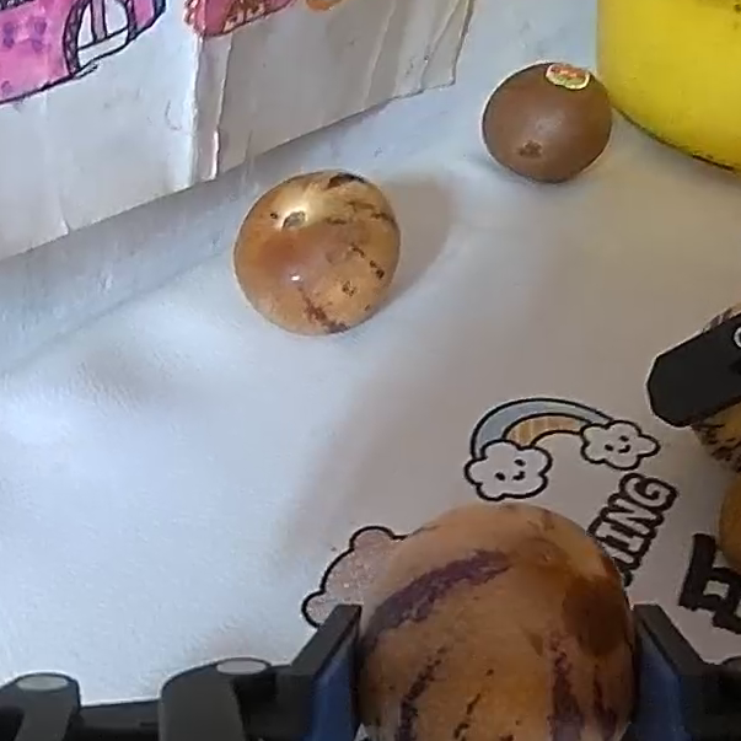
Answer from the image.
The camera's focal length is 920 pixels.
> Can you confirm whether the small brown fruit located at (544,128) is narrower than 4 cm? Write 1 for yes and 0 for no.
0
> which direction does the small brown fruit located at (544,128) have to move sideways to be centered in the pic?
Left
